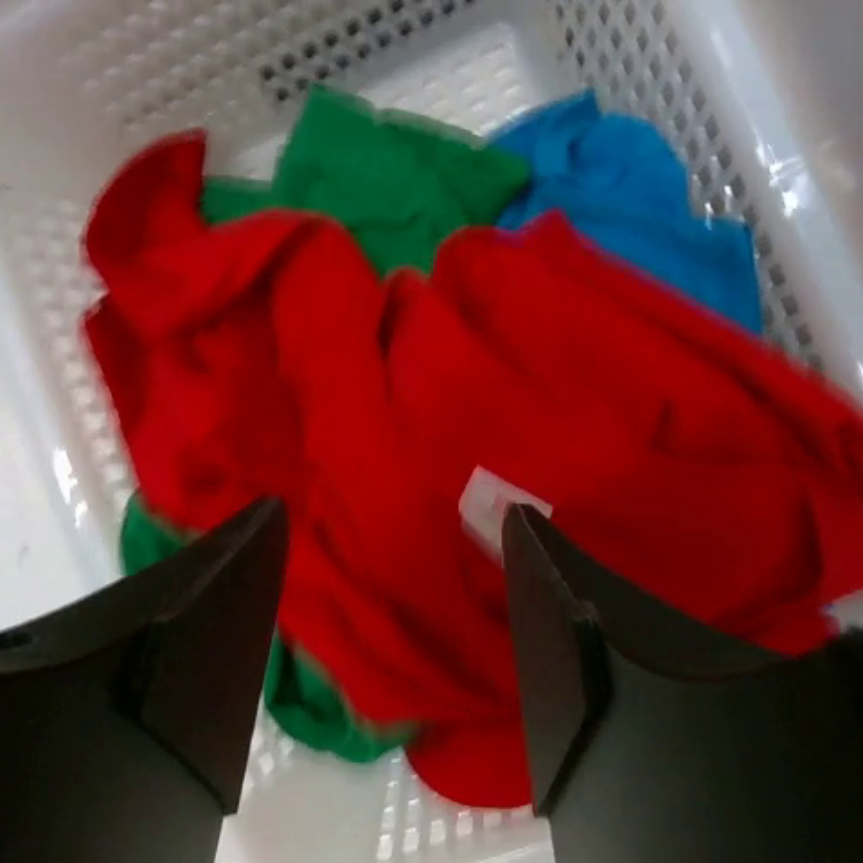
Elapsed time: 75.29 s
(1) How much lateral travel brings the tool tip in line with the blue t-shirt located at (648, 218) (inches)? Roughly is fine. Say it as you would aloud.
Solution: Three inches to the right.
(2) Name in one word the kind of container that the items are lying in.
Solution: Basket
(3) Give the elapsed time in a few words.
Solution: 75.29 seconds
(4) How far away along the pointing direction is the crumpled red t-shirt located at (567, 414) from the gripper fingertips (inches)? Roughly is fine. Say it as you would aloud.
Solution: Two inches.
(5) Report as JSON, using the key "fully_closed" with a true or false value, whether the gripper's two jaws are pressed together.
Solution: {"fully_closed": false}
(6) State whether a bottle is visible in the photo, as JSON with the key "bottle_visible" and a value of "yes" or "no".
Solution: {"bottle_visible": "no"}
